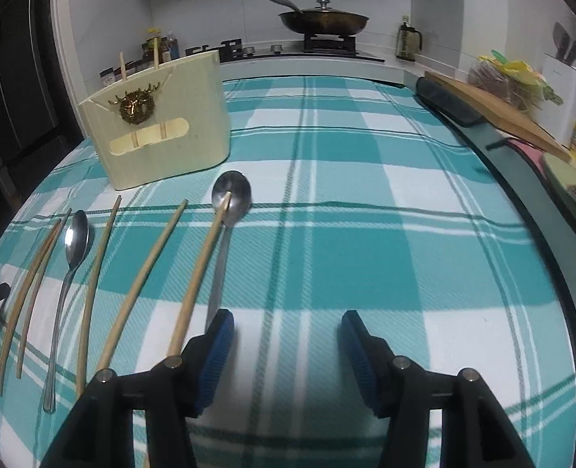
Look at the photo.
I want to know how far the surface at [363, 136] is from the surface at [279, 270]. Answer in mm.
Around 229 mm.
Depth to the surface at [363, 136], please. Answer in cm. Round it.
Approximately 30 cm.
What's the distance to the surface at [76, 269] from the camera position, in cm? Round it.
About 17 cm.
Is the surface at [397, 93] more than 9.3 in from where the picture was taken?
yes
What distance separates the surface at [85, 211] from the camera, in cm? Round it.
Somewhere near 23 cm.
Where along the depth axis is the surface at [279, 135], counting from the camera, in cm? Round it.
The depth is 30 cm.
